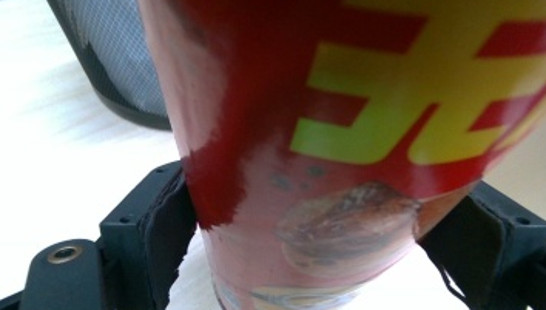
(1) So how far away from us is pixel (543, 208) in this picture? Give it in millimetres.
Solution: 264 millimeters.
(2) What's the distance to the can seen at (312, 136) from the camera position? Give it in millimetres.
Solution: 45 millimeters.
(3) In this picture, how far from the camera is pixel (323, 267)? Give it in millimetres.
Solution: 71 millimeters.
